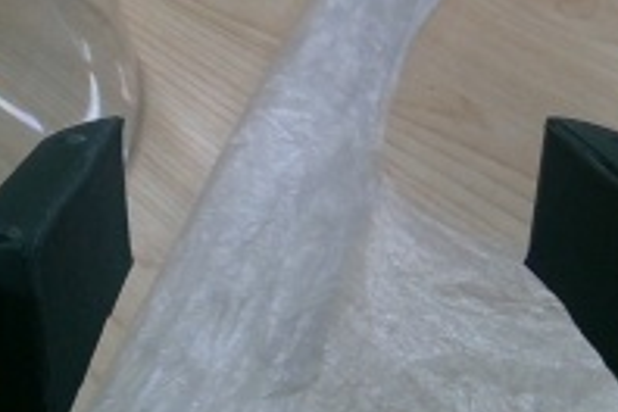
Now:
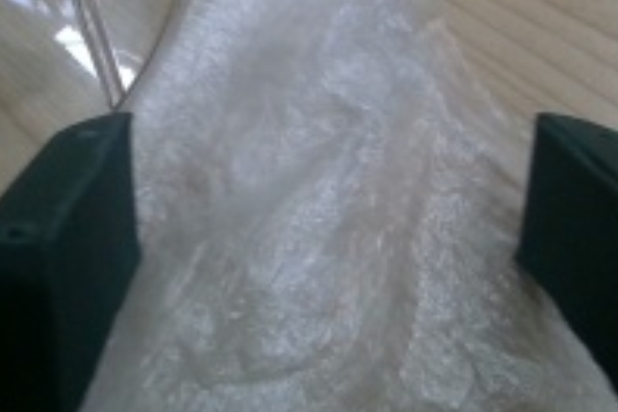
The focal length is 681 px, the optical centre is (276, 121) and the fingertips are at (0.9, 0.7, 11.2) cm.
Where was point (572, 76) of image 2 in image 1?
[478, 194]
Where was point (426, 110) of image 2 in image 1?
[378, 224]
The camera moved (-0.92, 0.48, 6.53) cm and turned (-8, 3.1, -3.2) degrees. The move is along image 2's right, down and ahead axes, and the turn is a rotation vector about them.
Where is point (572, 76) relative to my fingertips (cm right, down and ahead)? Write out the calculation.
Same point in image 1: (478, 194)
Lens distortion: small
Corrected for the turn = (478, 194) rotated by (8, -3.1, 3.2) degrees = (436, 108)
Disparity in x = 436 - 572 = -136 px
Pixels from centre = 436 - 276 = 160 px
Depth = (focal length · move right - pixels from centre · move ahead) / disparity = (681 · (-0.92) - 160 · 6.53) / (-136) = (-626.52 - 1044.8) / (-136) = -1671.32 / (-136) = 12.3 cm
Right of the camera = (x - centre x) · depth / focal length = (572 - 276) · 12.3 / 681 = 5.3 cm
Down from the camera = (y - centre y) · depth / focal length = (76 - 121) · 12.3 / 681 = -0.8 cm
From the fingertips = (right, down, depth) - fingertips = (5.3, -0.8, 12.3) - (0.9, 0.7, 11.2) = (4.4, -1.5, 1.1) cm
Would closing now pinch that exact spot? maybe
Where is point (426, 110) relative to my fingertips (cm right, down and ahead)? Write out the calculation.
Same point in image 1: (378, 224)
Lens distortion: small
Corrected for the turn = (378, 224) rotated by (8, -3.1, 3.2) degrees = (336, 132)
Disparity in x = 336 - 426 = -90 px
Pixels from centre = 336 - 276 = 60 px
Depth = (focal length · move right - pixels from centre · move ahead) / disparity = (681 · (-0.92) - 60 · 6.53) / (-90) = (-626.52 - 391.8) / (-90) = -1018.32 / (-90) = 11.3 cm
Right of the camera = (x - centre x) · depth / focal length = (426 - 276) · 11.3 / 681 = 2.5 cm
Down from the camera = (y - centre y) · depth / focal length = (110 - 121) · 11.3 / 681 = -0.2 cm
From the fingertips = (right, down, depth) - fingertips = (2.5, -0.2, 11.3) - (0.9, 0.7, 11.2) = (1.6, -0.9, 0.1) cm
Would closing now pinch that exact spot? yes
